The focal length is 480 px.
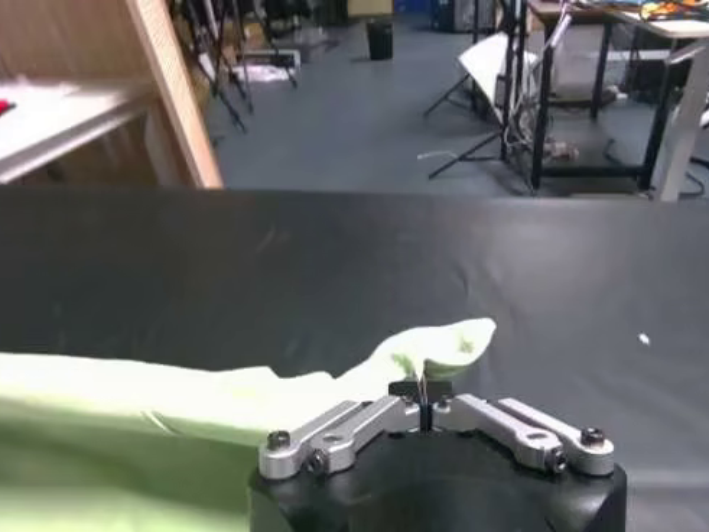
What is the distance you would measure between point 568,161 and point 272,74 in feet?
10.25

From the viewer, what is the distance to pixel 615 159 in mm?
2417

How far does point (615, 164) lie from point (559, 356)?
246.0 centimetres

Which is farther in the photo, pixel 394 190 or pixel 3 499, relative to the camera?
pixel 394 190

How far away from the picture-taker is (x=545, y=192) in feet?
6.96

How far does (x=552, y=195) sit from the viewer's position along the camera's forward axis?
2.08 metres

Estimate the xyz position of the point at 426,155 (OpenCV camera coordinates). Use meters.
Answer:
(0.417, -0.631, 2.702)

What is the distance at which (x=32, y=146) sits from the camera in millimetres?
877

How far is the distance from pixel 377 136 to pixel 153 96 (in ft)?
6.61

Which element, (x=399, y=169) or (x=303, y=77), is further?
(x=303, y=77)

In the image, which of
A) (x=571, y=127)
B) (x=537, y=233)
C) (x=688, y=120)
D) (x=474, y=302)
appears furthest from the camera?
(x=571, y=127)

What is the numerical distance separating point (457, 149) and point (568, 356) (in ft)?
8.42

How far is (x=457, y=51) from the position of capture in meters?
5.02

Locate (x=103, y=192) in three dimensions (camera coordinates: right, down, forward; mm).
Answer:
(-304, -88, 604)

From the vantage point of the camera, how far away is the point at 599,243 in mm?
399

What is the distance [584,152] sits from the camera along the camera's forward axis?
8.270 feet

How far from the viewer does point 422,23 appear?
21.453 ft

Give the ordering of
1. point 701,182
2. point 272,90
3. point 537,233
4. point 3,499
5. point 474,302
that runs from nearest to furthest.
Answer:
point 3,499
point 474,302
point 537,233
point 701,182
point 272,90

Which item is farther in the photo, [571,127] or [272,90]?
[272,90]

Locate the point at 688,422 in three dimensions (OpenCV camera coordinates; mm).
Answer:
(189, 89, 250)

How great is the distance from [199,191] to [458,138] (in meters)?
2.54

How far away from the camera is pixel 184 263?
17.67 inches

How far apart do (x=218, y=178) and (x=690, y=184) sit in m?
2.08
